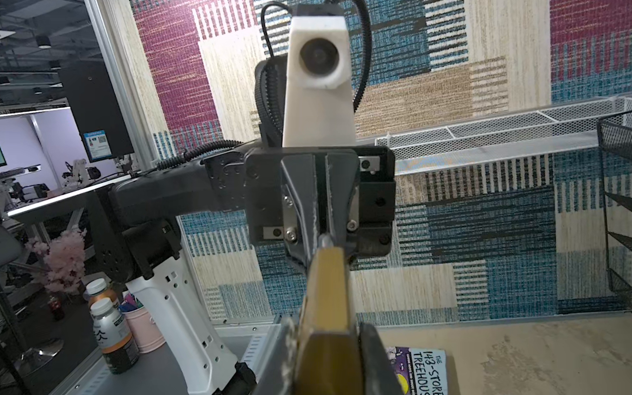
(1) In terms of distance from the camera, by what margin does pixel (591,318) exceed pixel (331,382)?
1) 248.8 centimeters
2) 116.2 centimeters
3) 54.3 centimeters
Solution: 3
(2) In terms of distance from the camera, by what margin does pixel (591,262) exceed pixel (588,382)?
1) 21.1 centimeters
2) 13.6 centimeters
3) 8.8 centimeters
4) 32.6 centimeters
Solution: 2
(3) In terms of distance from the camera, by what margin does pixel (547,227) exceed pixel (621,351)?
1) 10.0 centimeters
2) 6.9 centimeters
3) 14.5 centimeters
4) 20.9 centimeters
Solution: 1
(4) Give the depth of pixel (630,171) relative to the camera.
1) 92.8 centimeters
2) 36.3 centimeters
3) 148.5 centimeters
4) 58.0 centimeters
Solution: 4
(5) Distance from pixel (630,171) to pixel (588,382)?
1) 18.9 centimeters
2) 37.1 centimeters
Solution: 2
